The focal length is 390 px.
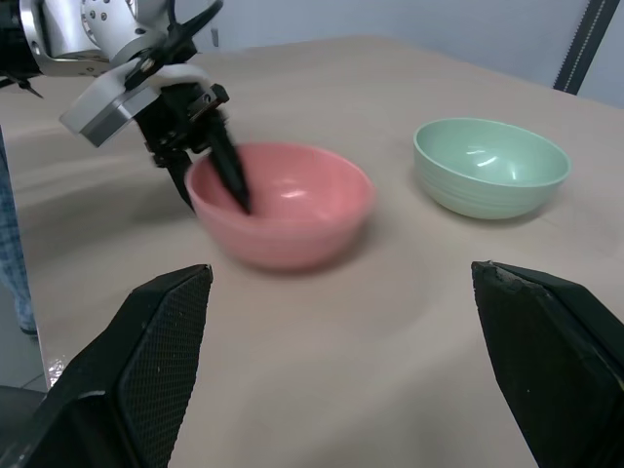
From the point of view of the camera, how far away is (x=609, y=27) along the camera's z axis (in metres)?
0.76

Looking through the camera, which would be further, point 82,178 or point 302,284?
point 82,178

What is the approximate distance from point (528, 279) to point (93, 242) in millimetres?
308

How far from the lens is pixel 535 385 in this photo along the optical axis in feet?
0.23

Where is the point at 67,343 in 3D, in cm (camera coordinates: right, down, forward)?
(-14.4, 6.6, 23.1)

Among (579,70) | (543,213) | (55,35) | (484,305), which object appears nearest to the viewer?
(484,305)

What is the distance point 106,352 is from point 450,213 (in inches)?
12.82

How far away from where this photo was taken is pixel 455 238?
316 millimetres

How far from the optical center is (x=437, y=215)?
0.34m

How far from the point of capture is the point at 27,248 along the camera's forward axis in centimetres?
29.4

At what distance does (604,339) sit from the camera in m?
0.06

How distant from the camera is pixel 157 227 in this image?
1.031 feet

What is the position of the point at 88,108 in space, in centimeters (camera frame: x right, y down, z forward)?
(-13.4, -7.7, 23.5)

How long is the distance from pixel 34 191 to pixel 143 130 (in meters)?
0.15

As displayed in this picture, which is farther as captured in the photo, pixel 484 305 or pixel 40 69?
pixel 40 69

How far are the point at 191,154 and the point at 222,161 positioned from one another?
0.08m

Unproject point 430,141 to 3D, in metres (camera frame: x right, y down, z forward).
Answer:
(0.118, -0.088, 0.365)

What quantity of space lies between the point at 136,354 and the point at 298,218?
0.26 m

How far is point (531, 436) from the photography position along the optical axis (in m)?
0.07

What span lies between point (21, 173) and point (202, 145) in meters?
0.21

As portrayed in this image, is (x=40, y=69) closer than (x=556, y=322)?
No

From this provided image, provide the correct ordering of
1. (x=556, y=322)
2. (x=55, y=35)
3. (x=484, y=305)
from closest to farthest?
(x=556, y=322), (x=484, y=305), (x=55, y=35)

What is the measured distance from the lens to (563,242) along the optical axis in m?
0.32
